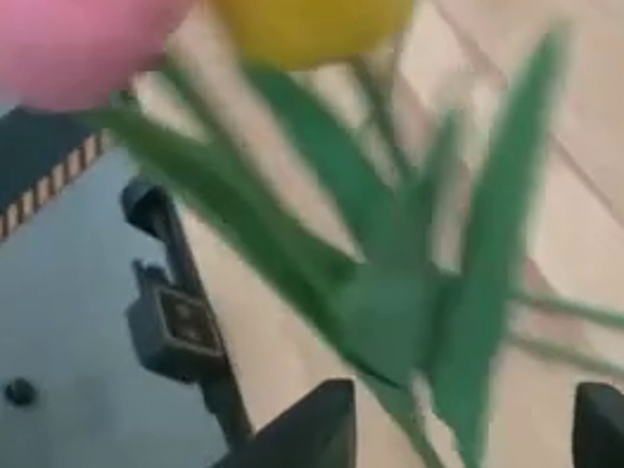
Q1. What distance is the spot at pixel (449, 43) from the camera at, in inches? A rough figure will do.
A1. Around 19 inches

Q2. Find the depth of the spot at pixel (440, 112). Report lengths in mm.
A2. Around 460 millimetres

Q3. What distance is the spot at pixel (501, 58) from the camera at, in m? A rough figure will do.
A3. Around 0.45 metres

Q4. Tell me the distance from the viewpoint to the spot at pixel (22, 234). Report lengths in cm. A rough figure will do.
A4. Around 226 centimetres

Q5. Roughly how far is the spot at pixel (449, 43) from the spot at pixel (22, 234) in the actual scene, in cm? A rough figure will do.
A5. Around 200 centimetres

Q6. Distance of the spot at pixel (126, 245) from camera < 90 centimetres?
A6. No

